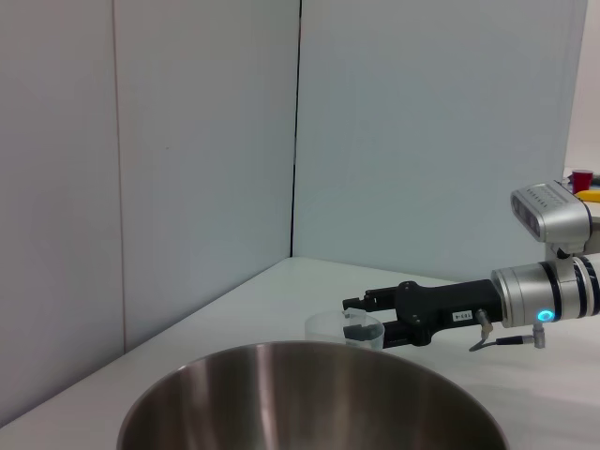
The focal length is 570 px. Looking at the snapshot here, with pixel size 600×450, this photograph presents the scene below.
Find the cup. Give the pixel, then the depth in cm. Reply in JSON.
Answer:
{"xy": [341, 326], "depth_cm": 53.6}

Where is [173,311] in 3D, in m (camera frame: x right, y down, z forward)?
(-0.146, 0.103, 0.695)

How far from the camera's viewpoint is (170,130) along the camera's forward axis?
640 millimetres

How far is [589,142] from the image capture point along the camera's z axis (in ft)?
6.999

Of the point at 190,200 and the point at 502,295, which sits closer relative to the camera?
the point at 502,295

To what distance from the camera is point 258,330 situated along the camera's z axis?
2.225ft

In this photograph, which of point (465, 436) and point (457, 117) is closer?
point (465, 436)

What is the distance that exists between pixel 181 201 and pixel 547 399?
1.449 ft

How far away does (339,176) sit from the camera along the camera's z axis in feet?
3.043

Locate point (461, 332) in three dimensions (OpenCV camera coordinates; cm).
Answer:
(20.2, 12.7, 69.2)

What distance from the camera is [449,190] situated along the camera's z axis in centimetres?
86.3

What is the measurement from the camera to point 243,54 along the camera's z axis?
2.488 feet

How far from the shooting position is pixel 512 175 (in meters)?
0.824

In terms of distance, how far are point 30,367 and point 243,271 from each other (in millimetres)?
374

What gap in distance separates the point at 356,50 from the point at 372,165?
17.7cm

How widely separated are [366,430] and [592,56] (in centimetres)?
213.9

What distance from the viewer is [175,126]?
649 millimetres
